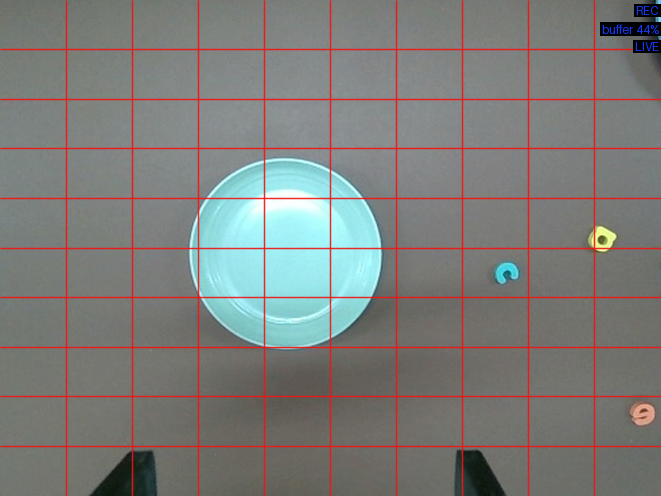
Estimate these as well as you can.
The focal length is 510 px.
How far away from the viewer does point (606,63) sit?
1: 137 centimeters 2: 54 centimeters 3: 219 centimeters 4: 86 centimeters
2
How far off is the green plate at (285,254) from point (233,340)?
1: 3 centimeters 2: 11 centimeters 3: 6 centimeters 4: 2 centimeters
2
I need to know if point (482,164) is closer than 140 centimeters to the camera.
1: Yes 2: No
1
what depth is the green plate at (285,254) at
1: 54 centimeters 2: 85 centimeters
1
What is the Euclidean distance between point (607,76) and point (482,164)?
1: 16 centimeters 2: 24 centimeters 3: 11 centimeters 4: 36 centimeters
1
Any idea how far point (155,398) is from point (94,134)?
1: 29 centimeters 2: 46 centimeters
1
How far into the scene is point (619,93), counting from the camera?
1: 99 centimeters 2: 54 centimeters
2
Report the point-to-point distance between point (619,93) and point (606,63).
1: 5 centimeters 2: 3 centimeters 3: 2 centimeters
2
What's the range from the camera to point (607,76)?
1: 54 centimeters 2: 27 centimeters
1
